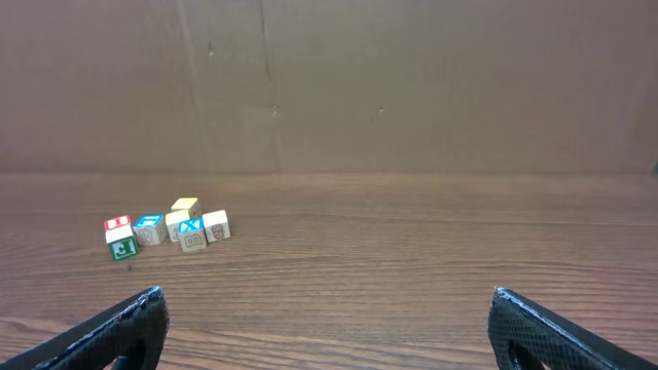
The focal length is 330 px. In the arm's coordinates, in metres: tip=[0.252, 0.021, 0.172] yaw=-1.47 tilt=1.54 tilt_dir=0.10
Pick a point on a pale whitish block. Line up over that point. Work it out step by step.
Pale whitish block: at (216, 220)
Spot straight below the gripper: below the picture
Offset right in the picture ≈ -0.156 m
Offset up in the picture ≈ 0.306 m
Picture right, in the arm's axes = (cos(yaw), sin(yaw)) = (cos(-1.47), sin(-1.47)) = (0.101, -0.995)
Picture up, in the arm's axes = (-sin(yaw), cos(yaw)) = (0.995, 0.101)
Move = offset right × picture right + offset up × picture up = -0.156 × (0.101, -0.995) + 0.306 × (0.995, 0.101) = (0.289, 0.186) m
Target = tip + move = (0.252, 0.021) + (0.289, 0.186) = (0.541, 0.207) m
Length of the move = √(0.289² + 0.186²) = 0.344 m
Lined up to begin with (within 0.02 m)? 0.344 ≥ 0.02, so no
